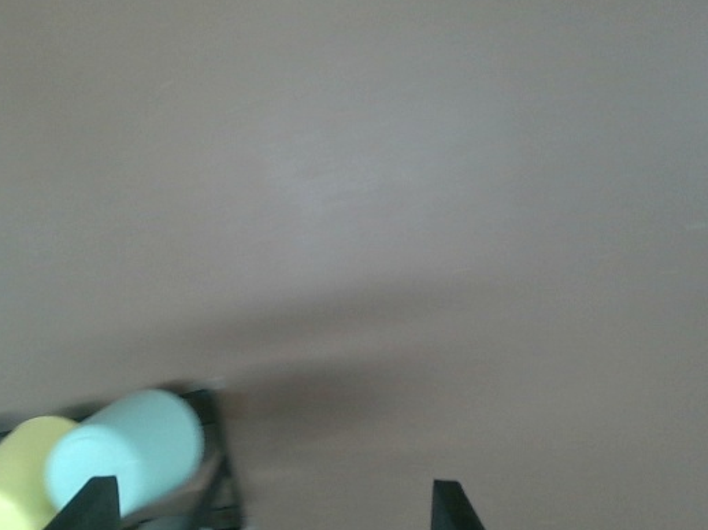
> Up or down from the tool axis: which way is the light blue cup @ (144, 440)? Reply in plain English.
In the gripper frame, the vertical direction toward the light blue cup @ (144, 440) is down.
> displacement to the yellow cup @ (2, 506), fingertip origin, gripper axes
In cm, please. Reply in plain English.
To get to the yellow cup @ (2, 506): 17 centimeters to the left, 7 centimeters down and 13 centimeters forward.
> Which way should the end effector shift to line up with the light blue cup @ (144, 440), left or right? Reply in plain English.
Left, I think.
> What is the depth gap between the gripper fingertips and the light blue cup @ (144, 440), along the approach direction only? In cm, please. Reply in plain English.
The light blue cup @ (144, 440) is 16 centimeters ahead.
